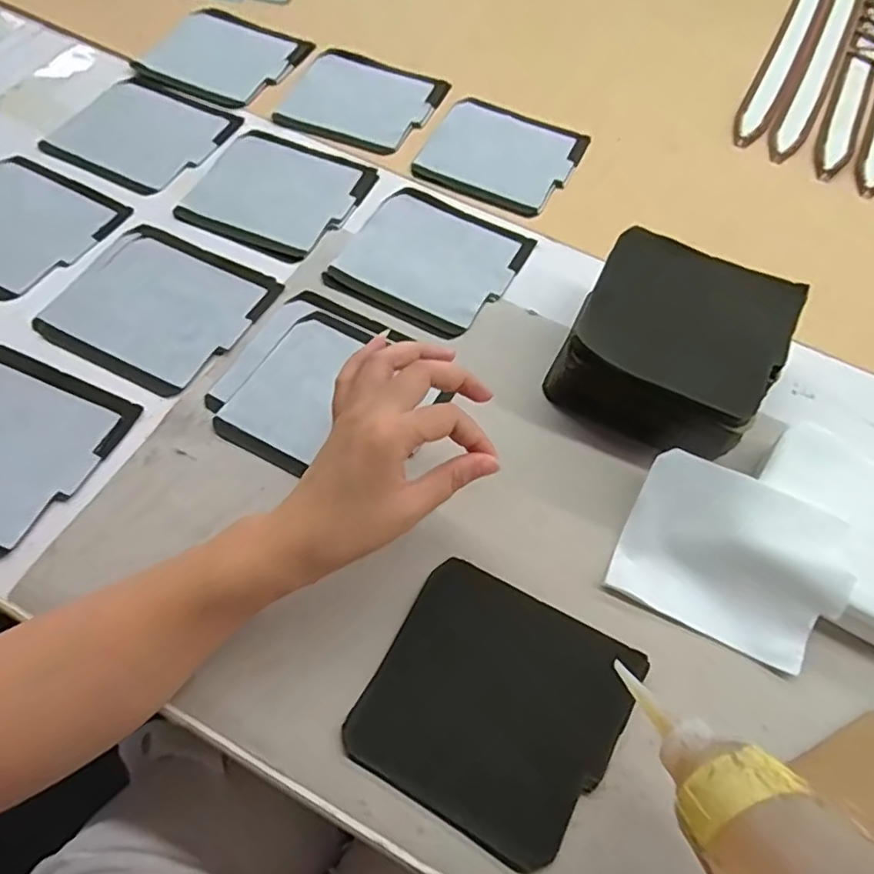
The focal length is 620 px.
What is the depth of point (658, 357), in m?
0.420
